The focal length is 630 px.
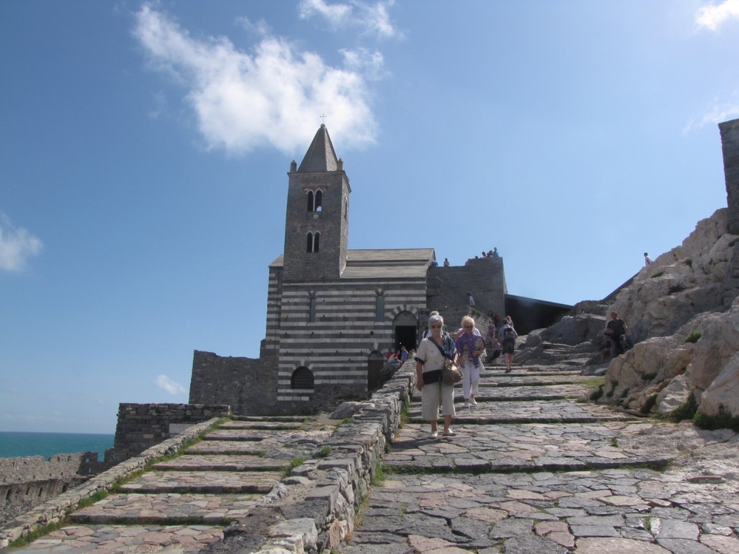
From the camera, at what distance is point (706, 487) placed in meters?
5.63

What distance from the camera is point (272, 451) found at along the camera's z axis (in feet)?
37.2

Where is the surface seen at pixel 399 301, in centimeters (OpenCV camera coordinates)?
(141, 116, 2975)

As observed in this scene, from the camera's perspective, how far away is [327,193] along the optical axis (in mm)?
31952

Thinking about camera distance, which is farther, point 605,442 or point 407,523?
point 605,442

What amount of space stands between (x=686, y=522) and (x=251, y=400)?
26923 mm

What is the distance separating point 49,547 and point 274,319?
23.5 meters

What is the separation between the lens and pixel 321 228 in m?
31.5

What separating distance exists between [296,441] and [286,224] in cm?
2066

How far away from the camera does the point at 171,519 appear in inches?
312

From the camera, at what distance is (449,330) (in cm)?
2544

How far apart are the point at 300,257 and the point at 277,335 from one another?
4035mm

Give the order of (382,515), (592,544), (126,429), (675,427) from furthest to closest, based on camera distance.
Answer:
(126,429), (675,427), (382,515), (592,544)

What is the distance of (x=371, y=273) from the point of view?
3092cm

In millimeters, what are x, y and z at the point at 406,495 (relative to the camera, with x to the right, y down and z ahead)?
(347, 2049, 5871)

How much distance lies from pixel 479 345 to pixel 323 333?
1968 centimetres

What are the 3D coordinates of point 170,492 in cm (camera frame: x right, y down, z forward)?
(-296, 322, 931)

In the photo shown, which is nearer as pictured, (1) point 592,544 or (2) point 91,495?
(1) point 592,544

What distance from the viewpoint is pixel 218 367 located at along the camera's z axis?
30620 mm

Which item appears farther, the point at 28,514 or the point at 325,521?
the point at 28,514

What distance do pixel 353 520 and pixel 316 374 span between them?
2448 cm

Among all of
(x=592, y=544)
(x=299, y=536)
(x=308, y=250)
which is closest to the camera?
(x=299, y=536)

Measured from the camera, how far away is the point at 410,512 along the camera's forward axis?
17.5ft
